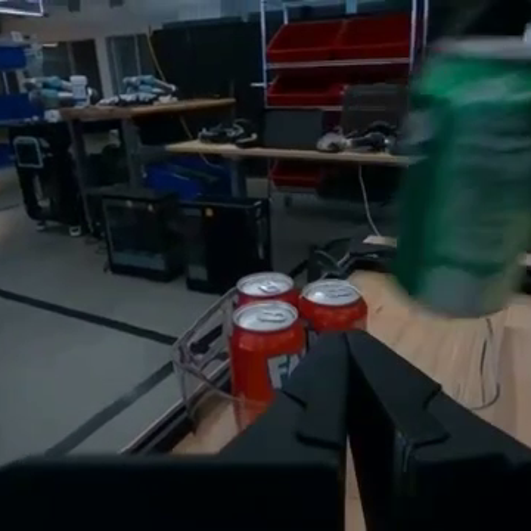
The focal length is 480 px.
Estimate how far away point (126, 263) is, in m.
3.146
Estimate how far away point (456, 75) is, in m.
0.195
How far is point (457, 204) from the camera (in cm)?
20.8
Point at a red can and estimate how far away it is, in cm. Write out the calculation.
Position in the image: (263, 286)
Edge pixels: (238, 289), (295, 289)
Span in the image = 295 - 238 = 57 px
Actual span ≈ 5.4 cm
Distance from the camera = focal length × actual span / span in the image = 480 × 5.4 / 57 = 45.5 cm
